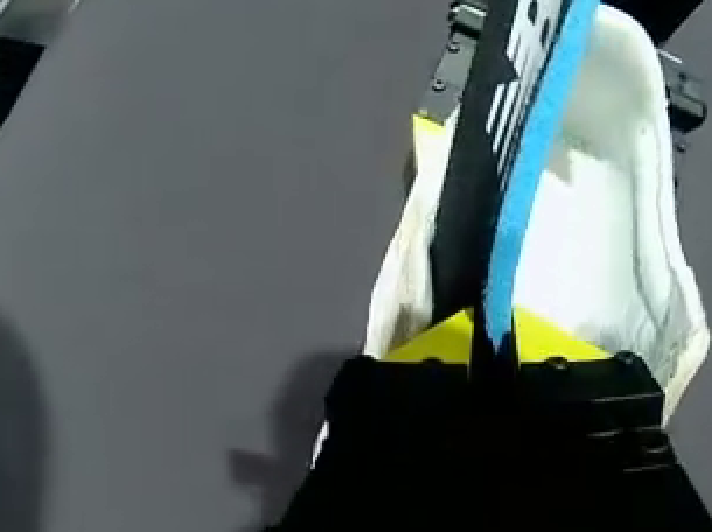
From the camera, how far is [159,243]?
9.76 inches

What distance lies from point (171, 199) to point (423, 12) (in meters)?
0.184

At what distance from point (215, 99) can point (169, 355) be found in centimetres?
14.3

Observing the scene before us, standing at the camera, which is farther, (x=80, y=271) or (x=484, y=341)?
(x=80, y=271)

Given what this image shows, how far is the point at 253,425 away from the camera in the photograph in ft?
0.719

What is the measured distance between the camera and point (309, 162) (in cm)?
24.9

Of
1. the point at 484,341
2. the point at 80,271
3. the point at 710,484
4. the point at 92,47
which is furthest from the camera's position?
the point at 92,47

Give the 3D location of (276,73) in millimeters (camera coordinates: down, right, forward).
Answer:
(-106, -49, 268)

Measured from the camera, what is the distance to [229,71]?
0.895ft

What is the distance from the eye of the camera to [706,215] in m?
0.212

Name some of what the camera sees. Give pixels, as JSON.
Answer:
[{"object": "raised insole", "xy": [519, 94]}]

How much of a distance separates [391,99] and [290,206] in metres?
0.079

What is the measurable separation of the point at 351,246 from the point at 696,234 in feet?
0.575

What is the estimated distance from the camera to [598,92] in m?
0.143

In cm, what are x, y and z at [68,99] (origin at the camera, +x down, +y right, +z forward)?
(-9.2, -20.3, 28.5)

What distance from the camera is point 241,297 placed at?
235 mm

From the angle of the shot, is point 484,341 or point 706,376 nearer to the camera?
point 484,341

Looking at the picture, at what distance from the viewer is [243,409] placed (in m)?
0.221
